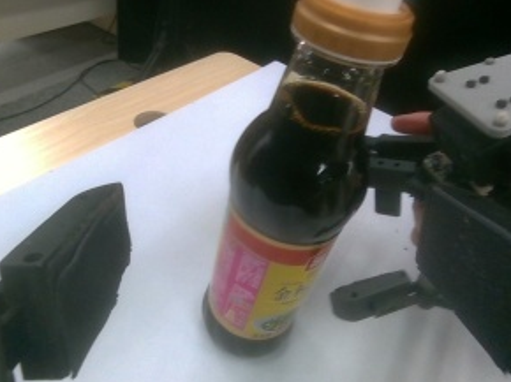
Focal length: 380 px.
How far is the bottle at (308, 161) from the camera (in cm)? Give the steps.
Physical size ≈ 5.8 cm
Endpoints: (238, 141), (365, 178)
Apparent size = √((365 - 238)² + (178 - 141)²) = 132 px
Distance from the camera = focal length × physical size / apparent size = 380 × 5.8 / 132 = 16.7 cm
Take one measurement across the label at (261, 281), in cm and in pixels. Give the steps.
Physical size ≈ 5.3 cm
Endpoints: (216, 267), (305, 295)
Apparent size = √((305 - 216)² + (295 - 267)²) = 93 px
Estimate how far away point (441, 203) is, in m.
0.086
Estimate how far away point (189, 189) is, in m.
0.377
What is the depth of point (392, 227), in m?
0.384
